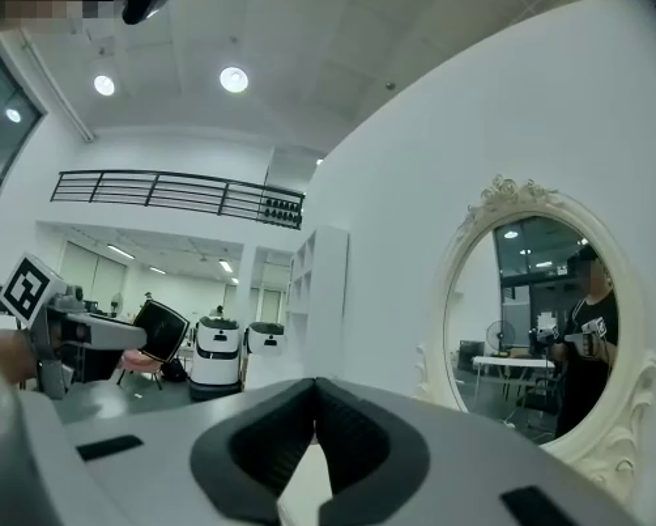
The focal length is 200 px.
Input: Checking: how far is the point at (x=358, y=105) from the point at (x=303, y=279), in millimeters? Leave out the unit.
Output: 4494
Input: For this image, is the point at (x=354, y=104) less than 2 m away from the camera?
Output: nope
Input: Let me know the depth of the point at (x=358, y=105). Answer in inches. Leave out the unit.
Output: 154
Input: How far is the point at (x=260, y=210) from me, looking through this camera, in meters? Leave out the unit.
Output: 3.79
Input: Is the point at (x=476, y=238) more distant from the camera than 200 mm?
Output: yep
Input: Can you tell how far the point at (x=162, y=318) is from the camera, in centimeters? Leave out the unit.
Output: 20
